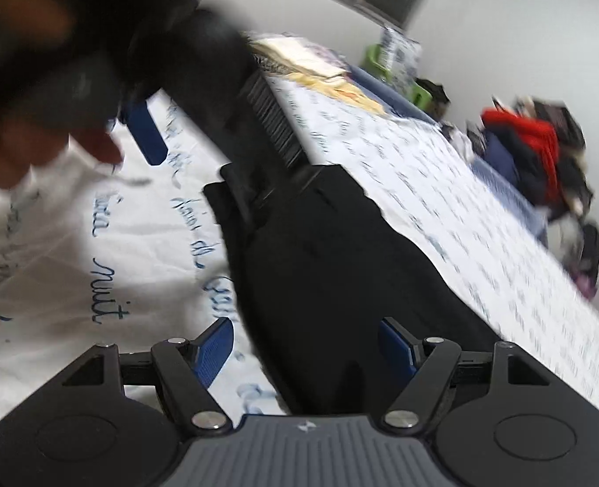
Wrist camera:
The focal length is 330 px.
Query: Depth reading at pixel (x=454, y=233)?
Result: 439 millimetres
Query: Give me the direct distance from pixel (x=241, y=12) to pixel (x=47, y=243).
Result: 2089 millimetres
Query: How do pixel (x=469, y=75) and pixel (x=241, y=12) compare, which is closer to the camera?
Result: pixel (x=241, y=12)
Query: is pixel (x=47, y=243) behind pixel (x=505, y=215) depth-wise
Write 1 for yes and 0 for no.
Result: 0
